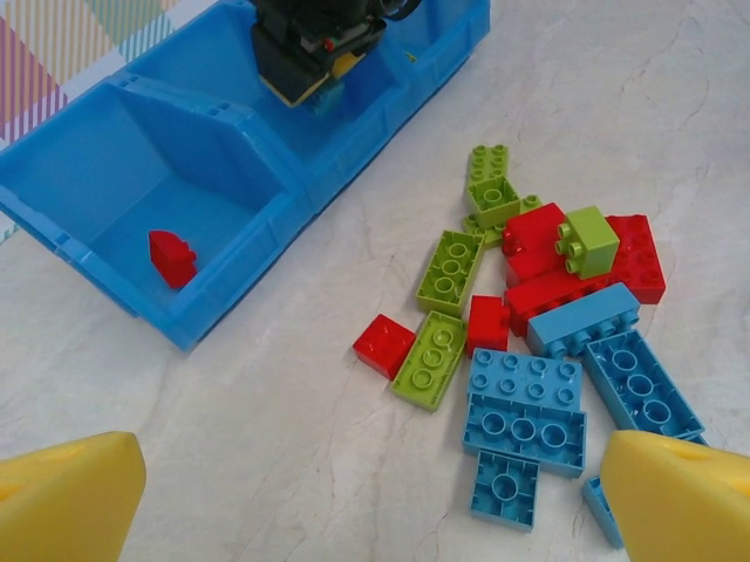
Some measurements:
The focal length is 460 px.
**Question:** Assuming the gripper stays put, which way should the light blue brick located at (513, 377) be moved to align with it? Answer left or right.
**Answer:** left

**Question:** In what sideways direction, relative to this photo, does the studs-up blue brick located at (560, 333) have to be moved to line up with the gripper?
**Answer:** left

